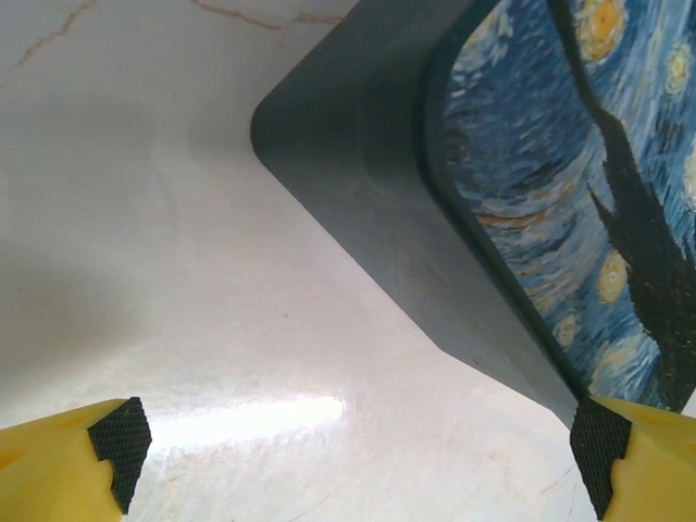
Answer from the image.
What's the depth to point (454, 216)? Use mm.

about 61 millimeters

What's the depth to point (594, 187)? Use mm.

about 74 millimeters

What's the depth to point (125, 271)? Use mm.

about 107 millimeters

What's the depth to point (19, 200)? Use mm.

about 93 millimeters

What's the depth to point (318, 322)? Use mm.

about 140 millimeters

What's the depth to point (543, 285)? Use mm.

about 73 millimeters

